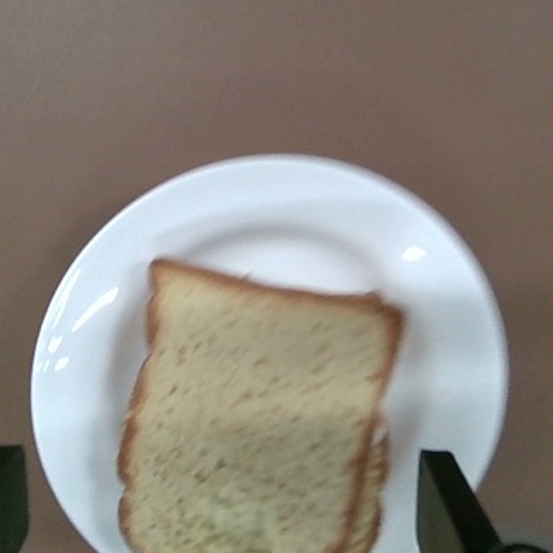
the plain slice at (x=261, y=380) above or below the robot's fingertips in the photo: above
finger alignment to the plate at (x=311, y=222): 31 mm right / 42 mm up
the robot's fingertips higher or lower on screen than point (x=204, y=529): higher
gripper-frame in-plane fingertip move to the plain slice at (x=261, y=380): 7 mm right / 25 mm down
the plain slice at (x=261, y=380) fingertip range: 132 mm
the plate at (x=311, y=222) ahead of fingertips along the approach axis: 162 mm
